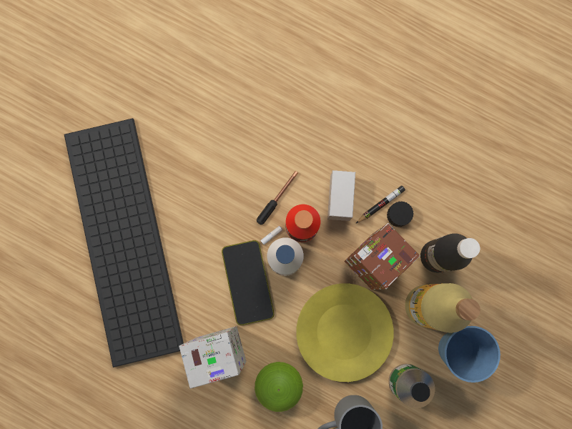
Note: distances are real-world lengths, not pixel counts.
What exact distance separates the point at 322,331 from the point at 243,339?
0.471 feet

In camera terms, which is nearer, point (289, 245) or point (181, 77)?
point (289, 245)

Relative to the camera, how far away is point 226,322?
126.7cm

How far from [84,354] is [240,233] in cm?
35.4

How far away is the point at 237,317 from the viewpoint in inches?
49.59

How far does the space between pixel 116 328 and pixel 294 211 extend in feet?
1.26

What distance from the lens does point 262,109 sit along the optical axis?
51.60 inches

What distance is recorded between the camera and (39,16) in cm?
133.0

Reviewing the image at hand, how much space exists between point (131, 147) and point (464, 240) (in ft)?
2.03

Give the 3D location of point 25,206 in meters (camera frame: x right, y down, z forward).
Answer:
(-0.479, -0.014, 1.289)

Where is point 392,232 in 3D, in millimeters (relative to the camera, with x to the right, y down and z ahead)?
(167, 27, 1097)

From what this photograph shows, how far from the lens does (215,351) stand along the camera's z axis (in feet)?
3.46

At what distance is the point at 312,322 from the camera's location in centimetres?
125.8

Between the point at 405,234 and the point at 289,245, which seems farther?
the point at 405,234

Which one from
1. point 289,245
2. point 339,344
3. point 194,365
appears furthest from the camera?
point 339,344

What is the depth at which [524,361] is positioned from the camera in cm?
126.0

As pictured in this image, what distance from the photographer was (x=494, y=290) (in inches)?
50.16

